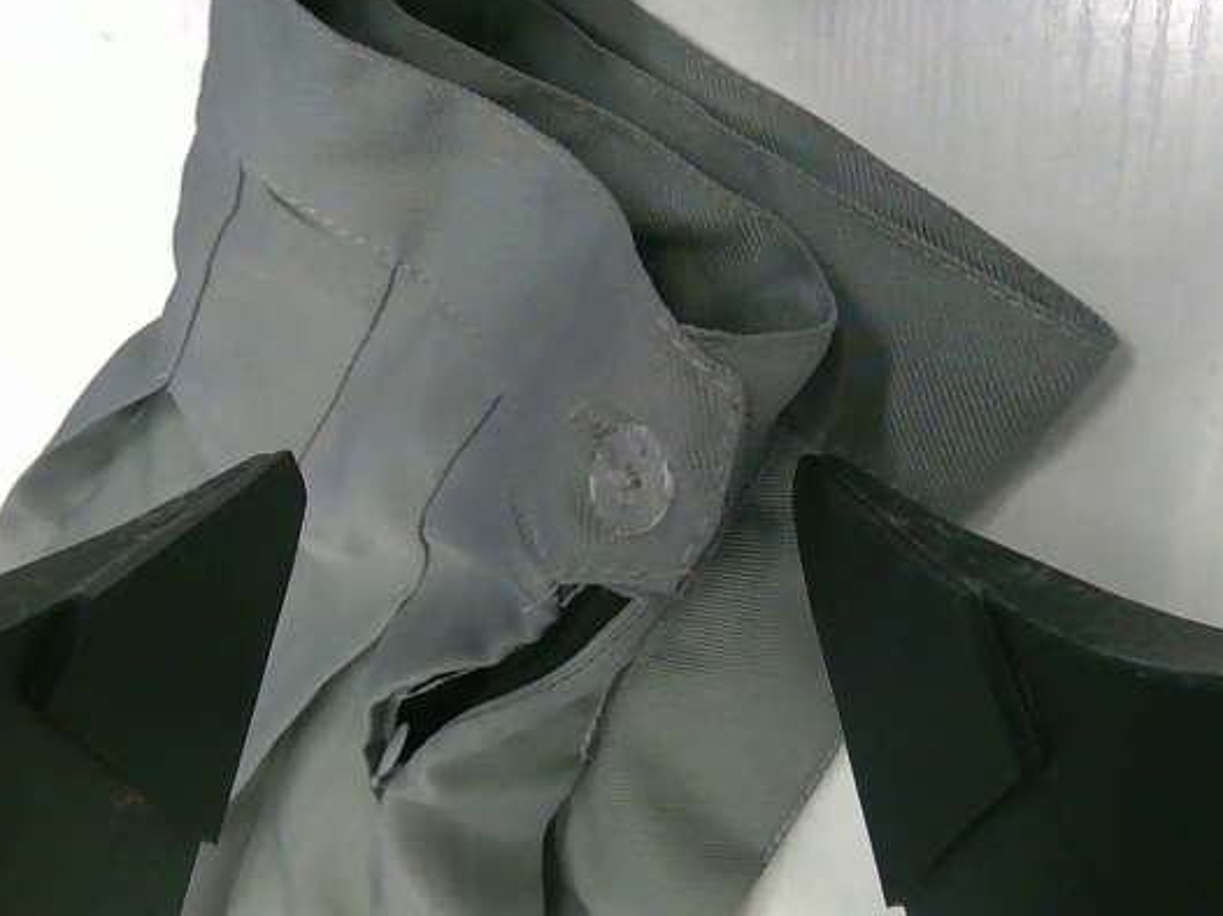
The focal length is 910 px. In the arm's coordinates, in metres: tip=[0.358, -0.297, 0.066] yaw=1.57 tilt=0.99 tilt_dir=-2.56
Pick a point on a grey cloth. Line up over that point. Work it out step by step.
Grey cloth: at (696, 254)
Spot straight below the gripper: (553, 467)
Offset right in the picture: about 0.013 m
Offset up in the picture: about 0.034 m
Picture right, in the arm's axes = (cos(yaw), sin(yaw)) = (cos(1.57), sin(1.57)) = (0.001, 1.000)
Picture up, in the arm's axes = (-sin(yaw), cos(yaw)) = (-1.000, 0.001)
Move = offset right * picture right + offset up * picture up = 0.013 * (0.001, 1.000) + 0.034 * (-1.000, 0.001) = (-0.034, 0.013) m
New position = tip + move = (0.358, -0.297) + (-0.034, 0.013) = (0.324, -0.284) m
Length of the move = sqrt((-0.034)^2 + 0.013^2) = 0.036 m
Lined up before the move (within 0.02 m)? 0.036 >= 0.02, so no
